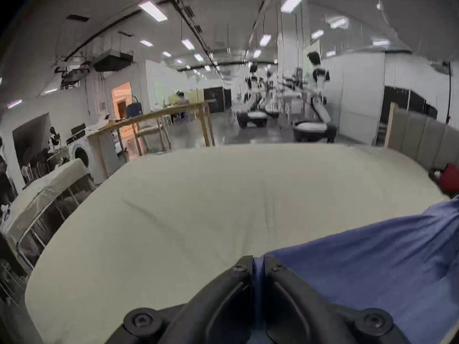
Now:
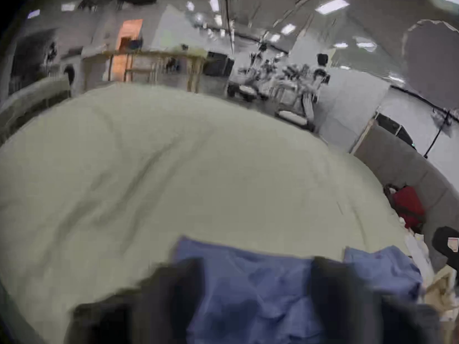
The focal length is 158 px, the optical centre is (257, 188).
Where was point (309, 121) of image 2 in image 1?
[329, 125]
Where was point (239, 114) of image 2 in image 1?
[276, 160]
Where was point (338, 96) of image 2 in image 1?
[343, 88]
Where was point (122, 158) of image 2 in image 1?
[206, 279]
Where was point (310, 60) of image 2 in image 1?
[298, 61]
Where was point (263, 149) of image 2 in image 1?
[323, 202]
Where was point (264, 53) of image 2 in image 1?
[256, 73]
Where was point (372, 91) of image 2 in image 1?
[371, 69]
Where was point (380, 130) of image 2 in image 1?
[404, 113]
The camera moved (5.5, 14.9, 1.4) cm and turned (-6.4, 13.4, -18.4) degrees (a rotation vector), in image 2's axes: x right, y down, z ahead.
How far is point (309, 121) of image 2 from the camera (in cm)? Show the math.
Same point in image 1: (329, 125)
Lens distortion: too large to triangulate
Depth by eye: about 237.3 cm
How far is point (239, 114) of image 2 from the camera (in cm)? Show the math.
Same point in image 1: (276, 160)
Lens distortion: too large to triangulate
Depth by eye: about 69.4 cm
